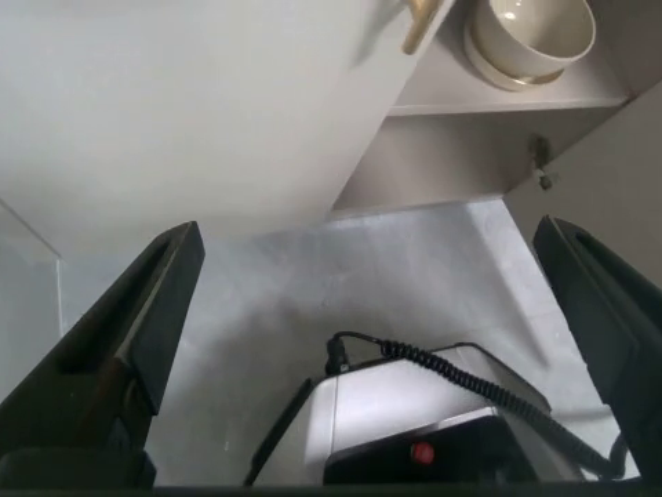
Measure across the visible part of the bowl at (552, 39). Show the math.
Real size ≈ 13.6 cm
Endpoints: (476, 39), (595, 39)
Apparent size = 595 - 476 = 119 px
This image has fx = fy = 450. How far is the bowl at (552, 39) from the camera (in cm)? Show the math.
Distance from the camera = focal length * real size / apparent size = 450 * 13.6 / 119 = 51.4 cm
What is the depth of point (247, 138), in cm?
43.1
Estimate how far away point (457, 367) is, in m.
0.59
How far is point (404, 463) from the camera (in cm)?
54.6
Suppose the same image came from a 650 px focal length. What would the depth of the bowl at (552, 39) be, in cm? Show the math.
Distance from the camera = focal length * real size / apparent size = 650 * 13.6 / 119 = 74.3 cm
